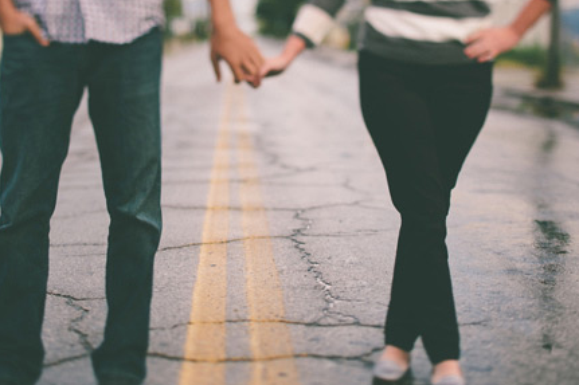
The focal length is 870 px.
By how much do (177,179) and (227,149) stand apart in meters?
2.08

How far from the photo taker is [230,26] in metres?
2.66

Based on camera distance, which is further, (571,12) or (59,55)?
(571,12)

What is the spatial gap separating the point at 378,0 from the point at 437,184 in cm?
63

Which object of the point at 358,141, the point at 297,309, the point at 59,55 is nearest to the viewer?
the point at 59,55

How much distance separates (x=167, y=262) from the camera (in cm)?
469

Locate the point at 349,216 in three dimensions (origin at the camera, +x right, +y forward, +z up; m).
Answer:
(0.41, 5.91, -0.16)

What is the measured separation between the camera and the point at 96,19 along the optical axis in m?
2.60

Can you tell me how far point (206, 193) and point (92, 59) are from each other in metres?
4.08

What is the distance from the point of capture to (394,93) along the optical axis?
2.82 m

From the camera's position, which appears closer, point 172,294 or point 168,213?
point 172,294

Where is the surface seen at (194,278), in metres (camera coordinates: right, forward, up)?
(-0.48, 4.36, -0.43)

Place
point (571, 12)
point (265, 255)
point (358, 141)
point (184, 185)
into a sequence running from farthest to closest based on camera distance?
1. point (571, 12)
2. point (358, 141)
3. point (184, 185)
4. point (265, 255)

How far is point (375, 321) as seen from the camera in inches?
145

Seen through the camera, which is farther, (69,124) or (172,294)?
(172,294)

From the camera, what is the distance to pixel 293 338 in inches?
136

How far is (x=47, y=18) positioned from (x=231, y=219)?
130 inches

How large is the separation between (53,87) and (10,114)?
159 mm

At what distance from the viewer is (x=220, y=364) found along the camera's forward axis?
3.18m

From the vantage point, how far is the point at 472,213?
612 centimetres

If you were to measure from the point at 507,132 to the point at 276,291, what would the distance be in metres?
8.07

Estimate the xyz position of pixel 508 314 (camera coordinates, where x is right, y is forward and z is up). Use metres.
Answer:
(0.96, 3.85, -0.54)

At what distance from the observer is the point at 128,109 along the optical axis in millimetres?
2708
